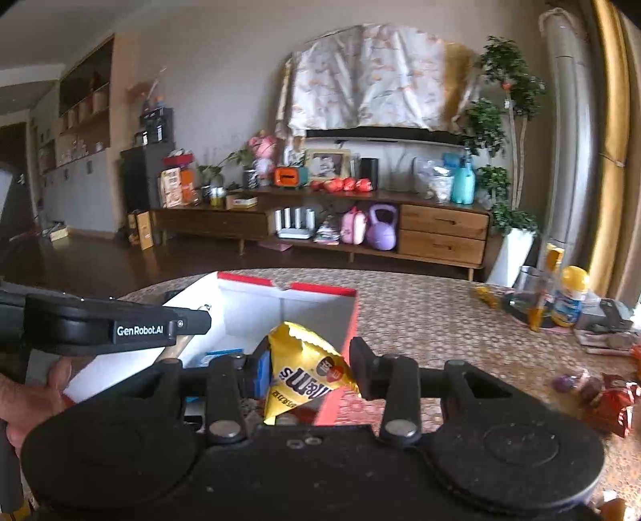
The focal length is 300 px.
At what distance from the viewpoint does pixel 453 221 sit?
145.9cm

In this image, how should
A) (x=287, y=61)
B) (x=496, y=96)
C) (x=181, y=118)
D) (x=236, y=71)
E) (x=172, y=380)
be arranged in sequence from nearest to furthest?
(x=172, y=380), (x=496, y=96), (x=287, y=61), (x=236, y=71), (x=181, y=118)

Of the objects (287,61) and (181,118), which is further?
(181,118)

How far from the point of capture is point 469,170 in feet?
4.670

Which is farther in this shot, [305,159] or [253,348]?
[305,159]

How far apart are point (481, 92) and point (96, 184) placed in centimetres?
345.8

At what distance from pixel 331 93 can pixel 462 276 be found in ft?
4.532

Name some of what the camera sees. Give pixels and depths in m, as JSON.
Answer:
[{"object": "yellow-lidded tub", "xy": [569, 297], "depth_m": 0.391}]

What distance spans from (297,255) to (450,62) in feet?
5.272

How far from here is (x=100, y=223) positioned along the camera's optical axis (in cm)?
262.2

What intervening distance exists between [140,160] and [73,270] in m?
1.118

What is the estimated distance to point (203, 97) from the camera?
2.022m

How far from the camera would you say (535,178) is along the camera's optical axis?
1.321m

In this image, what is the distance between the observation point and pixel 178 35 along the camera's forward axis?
1832 millimetres

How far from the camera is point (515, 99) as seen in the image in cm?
115.6

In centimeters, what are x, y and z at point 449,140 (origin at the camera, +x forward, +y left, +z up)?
(151.5, -78.8, 77.8)

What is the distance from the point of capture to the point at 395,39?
51.67 inches

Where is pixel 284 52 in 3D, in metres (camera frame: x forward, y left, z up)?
(1.673, 0.219, 1.532)
